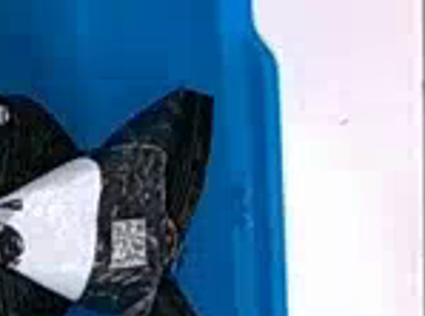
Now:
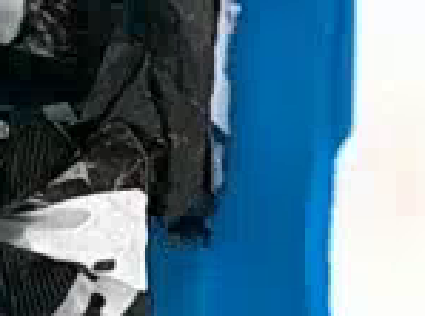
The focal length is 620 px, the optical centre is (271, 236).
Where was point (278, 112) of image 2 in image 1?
out of view
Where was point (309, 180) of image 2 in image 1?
out of view
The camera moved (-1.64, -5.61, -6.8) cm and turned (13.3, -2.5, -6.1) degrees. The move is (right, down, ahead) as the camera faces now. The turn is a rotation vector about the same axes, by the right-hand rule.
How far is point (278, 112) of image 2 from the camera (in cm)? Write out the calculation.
Same point in image 1: out of view, so can't triangulate
Estimated depth ≈ 27.8 cm
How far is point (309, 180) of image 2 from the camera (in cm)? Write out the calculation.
Same point in image 1: out of view, so can't triangulate
Estimated depth ≈ 26.6 cm
